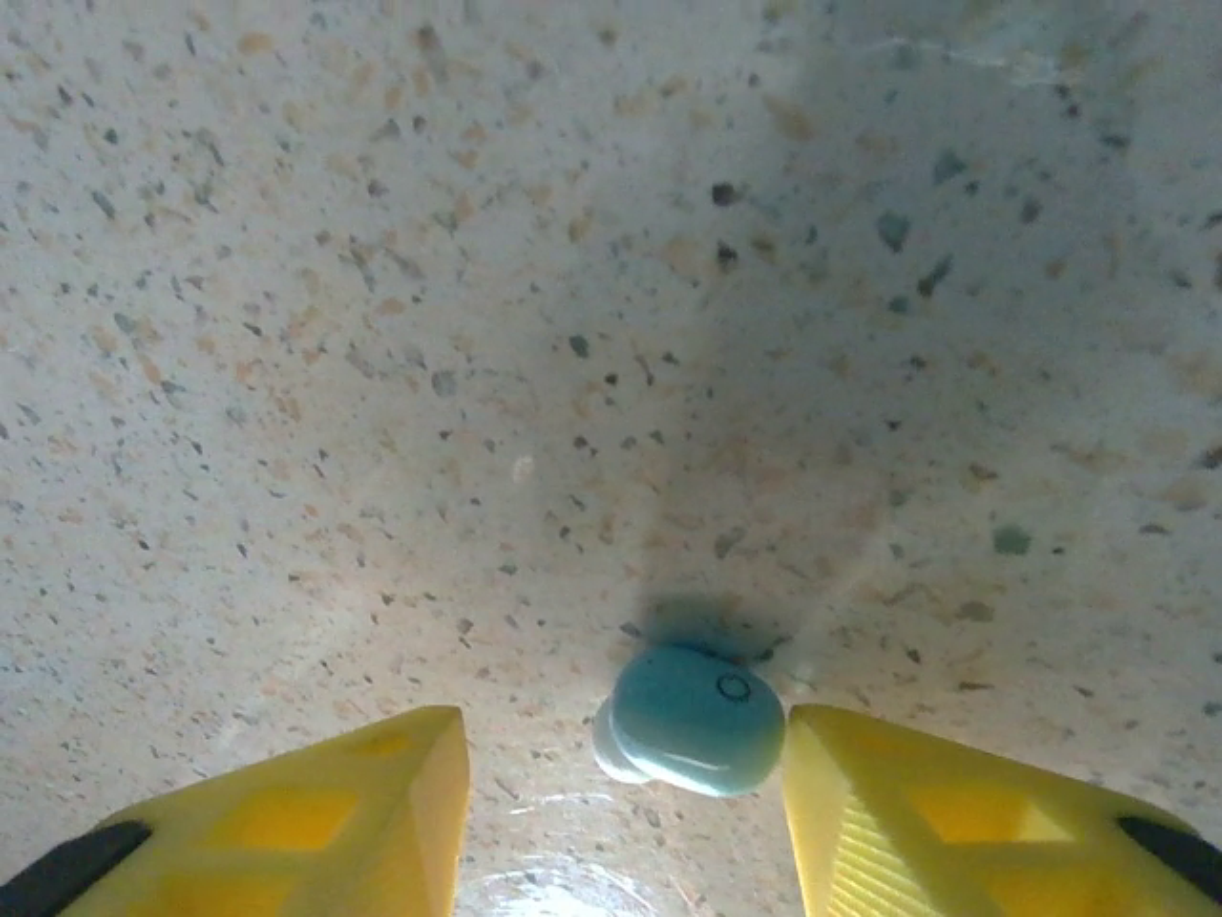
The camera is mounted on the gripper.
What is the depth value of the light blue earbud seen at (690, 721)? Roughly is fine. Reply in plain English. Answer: From the viewpoint of this photo, the light blue earbud seen at (690, 721) is 9 centimeters away.
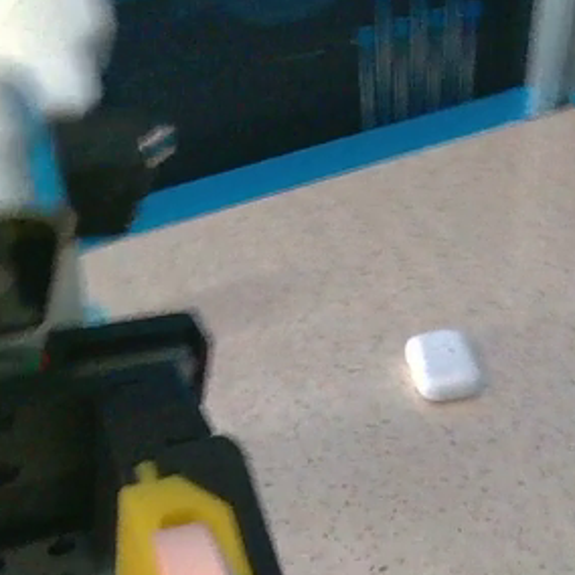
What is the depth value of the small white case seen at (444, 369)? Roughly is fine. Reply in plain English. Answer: From the viewpoint of this photo, the small white case seen at (444, 369) is 54 centimeters away.
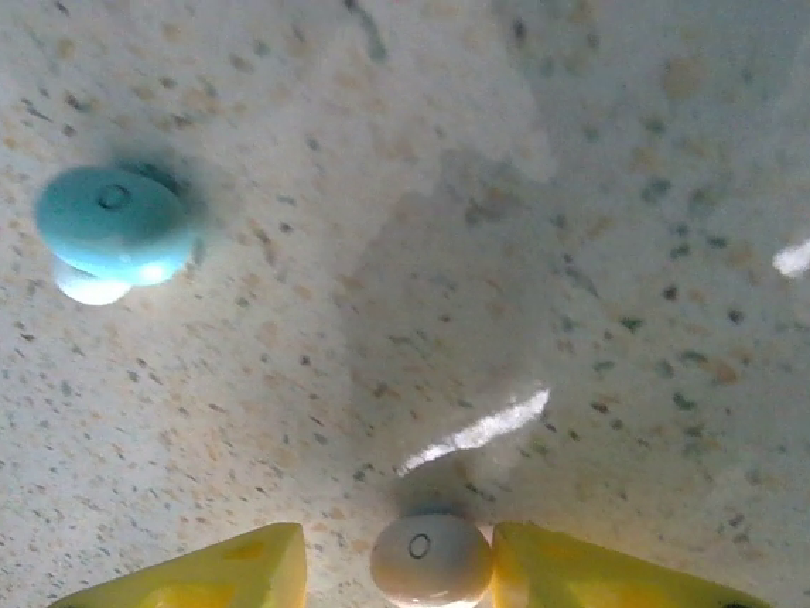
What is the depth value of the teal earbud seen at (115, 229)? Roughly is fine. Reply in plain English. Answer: From the viewpoint of this photo, the teal earbud seen at (115, 229) is 7 centimeters away.
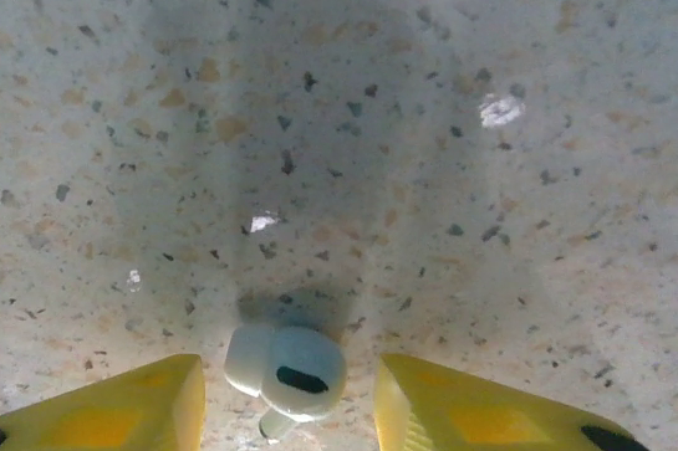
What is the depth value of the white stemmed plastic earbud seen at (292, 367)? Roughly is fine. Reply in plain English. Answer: From the viewpoint of this photo, the white stemmed plastic earbud seen at (292, 367) is 8 centimeters away.
